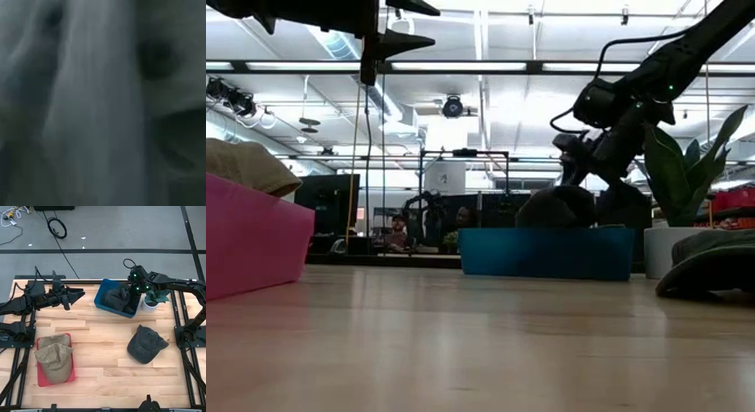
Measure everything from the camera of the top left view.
From where the picture was taken, the surface at (167, 24) is about 0.10 meters away.
From the lens, the surface at (29, 92) is about 0.11 meters away.
In this image, the depth of the surface at (121, 124) is roughly 0.09 meters.
